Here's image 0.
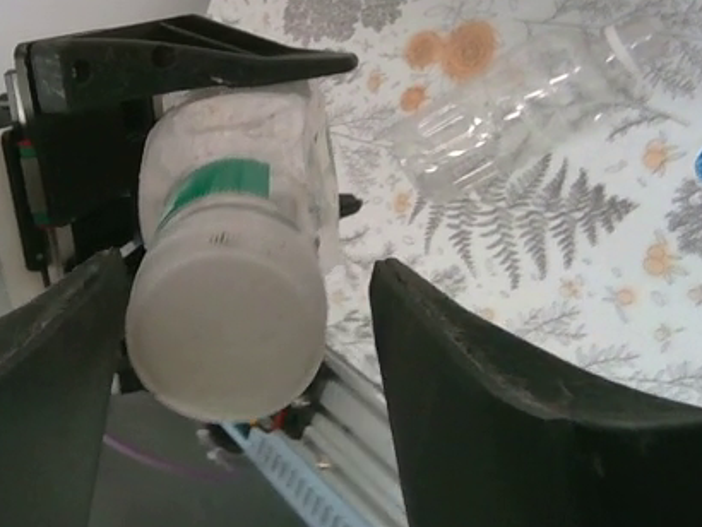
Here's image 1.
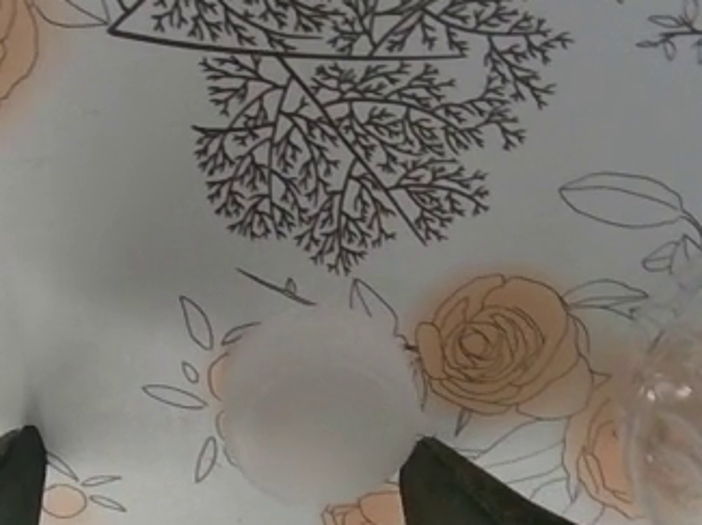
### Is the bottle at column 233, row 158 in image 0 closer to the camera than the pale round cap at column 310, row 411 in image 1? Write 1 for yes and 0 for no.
0

